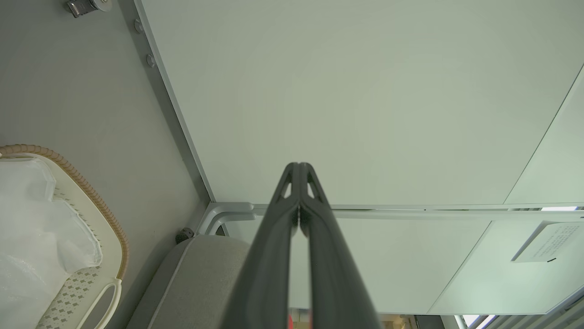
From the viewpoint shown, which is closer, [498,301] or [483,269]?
[483,269]

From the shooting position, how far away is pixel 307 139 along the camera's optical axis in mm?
720

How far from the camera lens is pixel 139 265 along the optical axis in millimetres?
625

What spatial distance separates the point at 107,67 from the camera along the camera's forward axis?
52.4 centimetres

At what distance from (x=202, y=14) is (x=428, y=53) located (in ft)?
1.832

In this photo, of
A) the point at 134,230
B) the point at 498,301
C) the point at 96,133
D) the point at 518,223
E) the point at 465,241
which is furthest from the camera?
the point at 498,301

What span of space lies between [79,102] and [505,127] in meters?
1.089

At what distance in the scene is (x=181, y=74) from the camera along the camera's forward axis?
623 millimetres

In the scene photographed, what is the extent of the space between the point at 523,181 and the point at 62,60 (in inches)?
52.42

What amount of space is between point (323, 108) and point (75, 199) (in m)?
0.578

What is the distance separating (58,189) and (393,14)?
72.4cm

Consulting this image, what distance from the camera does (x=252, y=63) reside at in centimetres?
59.2

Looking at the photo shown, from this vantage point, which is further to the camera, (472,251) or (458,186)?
(472,251)

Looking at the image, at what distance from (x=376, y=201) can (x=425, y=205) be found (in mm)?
189

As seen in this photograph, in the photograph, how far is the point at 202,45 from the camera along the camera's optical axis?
0.575 metres

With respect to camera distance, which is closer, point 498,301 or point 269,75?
point 269,75

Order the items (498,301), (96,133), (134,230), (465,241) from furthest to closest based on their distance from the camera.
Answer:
1. (498,301)
2. (465,241)
3. (134,230)
4. (96,133)

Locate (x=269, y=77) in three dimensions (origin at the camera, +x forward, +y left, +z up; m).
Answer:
(0.611, 0.063, 0.217)

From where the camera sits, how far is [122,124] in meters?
0.570

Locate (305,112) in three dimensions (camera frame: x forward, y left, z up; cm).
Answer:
(66.5, -3.9, 13.3)

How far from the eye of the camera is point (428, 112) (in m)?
0.628

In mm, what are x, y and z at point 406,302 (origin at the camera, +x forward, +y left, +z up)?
(1377, -717, -920)

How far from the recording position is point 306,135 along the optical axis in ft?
2.335
